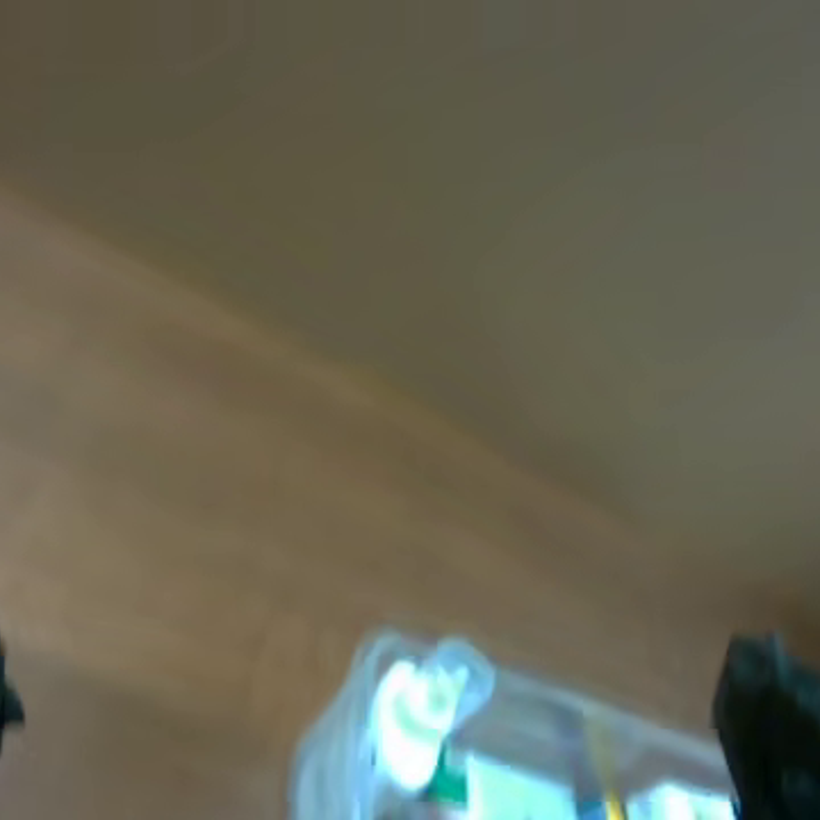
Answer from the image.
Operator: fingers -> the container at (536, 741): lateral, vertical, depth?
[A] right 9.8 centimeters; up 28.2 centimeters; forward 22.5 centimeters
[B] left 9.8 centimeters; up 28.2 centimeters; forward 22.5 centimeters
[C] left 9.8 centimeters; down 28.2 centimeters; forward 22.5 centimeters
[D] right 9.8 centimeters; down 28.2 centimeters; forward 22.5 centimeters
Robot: [D] right 9.8 centimeters; down 28.2 centimeters; forward 22.5 centimeters
